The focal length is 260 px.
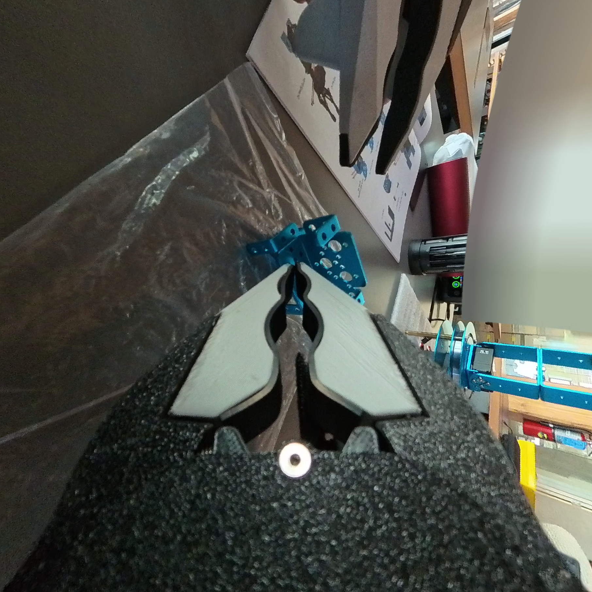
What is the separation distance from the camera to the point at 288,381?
197 millimetres

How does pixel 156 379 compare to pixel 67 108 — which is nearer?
pixel 156 379

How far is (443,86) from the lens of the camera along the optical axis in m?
0.82

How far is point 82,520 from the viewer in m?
0.05

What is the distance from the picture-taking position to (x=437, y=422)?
0.06m

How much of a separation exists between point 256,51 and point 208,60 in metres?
0.04

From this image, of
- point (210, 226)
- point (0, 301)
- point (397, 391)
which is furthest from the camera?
point (210, 226)

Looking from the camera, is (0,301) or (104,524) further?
(0,301)

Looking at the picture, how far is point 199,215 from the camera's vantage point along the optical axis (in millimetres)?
143

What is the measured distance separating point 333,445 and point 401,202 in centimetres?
32.0

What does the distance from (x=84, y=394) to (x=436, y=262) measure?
0.41 meters

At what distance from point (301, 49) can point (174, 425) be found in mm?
181

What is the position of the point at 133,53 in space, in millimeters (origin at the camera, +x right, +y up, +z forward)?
(-74, 111, 118)

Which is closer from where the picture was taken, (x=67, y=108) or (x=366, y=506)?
(x=366, y=506)

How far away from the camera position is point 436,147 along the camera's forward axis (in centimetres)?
51.9

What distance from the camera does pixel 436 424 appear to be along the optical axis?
0.203ft

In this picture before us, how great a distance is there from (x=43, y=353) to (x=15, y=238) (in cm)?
4.2

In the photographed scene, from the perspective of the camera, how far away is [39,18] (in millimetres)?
95

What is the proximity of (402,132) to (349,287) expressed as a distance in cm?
9.3

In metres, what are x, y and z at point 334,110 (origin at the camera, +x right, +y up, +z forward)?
(0.036, 0.173, 0.241)

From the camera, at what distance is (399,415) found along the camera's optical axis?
0.06 m

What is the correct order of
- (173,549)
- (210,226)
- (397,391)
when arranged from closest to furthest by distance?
1. (173,549)
2. (397,391)
3. (210,226)

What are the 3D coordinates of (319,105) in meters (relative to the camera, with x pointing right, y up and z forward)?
(0.021, 0.165, 0.224)
